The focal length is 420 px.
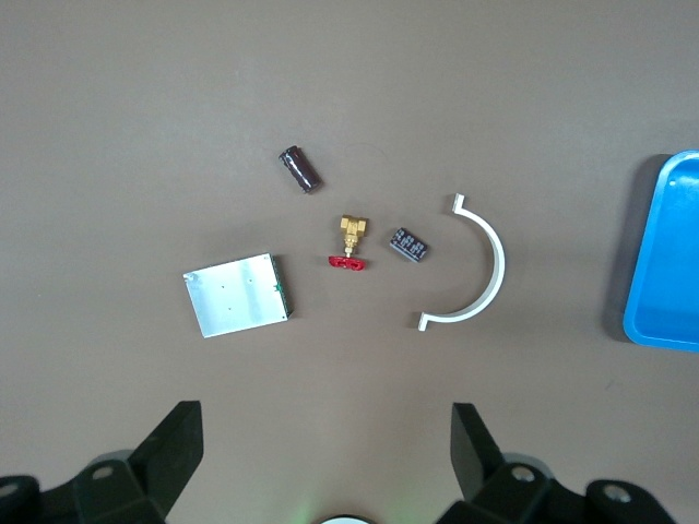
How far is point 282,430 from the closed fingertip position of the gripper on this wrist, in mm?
556

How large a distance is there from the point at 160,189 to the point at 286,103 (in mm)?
223

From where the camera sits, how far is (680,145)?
55.8 centimetres

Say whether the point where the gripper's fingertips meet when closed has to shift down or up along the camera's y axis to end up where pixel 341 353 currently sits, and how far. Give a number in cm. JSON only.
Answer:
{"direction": "down", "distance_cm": 6.9}

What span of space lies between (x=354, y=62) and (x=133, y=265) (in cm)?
43.6

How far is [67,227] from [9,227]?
91 mm

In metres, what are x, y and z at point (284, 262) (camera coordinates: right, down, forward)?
(-0.100, -0.006, 0.622)

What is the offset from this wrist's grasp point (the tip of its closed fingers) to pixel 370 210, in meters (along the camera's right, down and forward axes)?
(0.036, -0.142, 0.436)

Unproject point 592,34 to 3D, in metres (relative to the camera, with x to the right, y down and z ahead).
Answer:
(0.308, -0.299, 0.540)

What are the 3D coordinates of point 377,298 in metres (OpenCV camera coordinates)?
(0.036, 0.047, 0.623)

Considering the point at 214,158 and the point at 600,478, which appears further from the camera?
the point at 600,478

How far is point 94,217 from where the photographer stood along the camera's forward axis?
2.055ft

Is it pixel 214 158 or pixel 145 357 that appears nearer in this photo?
pixel 214 158

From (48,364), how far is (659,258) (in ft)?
3.072

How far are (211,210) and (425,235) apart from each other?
1.020 ft

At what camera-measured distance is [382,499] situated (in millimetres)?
684

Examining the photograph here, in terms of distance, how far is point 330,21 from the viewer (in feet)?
1.825

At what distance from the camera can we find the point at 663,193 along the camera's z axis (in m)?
0.542

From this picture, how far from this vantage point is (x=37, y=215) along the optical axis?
2.069 feet

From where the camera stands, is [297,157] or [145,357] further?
[145,357]

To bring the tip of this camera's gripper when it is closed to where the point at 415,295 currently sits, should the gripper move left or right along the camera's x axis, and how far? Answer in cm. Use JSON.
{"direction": "right", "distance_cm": 10.2}

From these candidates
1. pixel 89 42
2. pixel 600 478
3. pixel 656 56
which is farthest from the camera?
pixel 600 478

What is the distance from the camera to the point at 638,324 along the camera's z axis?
23.29 inches

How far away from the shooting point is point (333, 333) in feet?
2.091

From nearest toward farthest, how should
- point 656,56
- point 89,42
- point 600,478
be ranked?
point 656,56 → point 89,42 → point 600,478

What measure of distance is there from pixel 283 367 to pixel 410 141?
0.383 metres

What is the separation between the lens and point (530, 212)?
0.587 m
